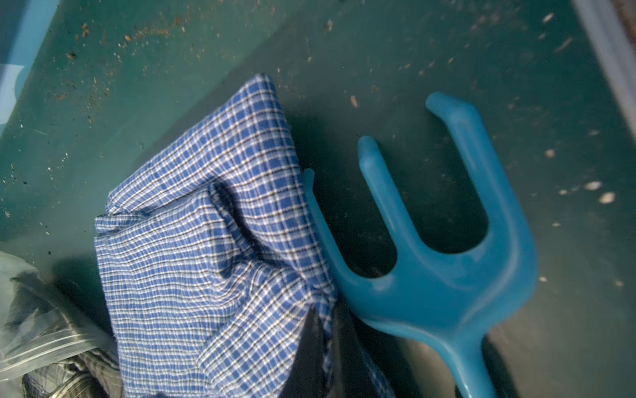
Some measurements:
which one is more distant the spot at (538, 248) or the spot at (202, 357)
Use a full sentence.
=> In terms of distance to the camera, between the spot at (538, 248) and the spot at (202, 357) the larger belongs to the spot at (202, 357).
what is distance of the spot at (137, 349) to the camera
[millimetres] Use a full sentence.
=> The distance between the lens and the spot at (137, 349) is 170 mm.
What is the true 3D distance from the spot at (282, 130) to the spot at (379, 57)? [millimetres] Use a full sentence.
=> The estimated distance from the spot at (379, 57) to the spot at (282, 130) is 53 mm.
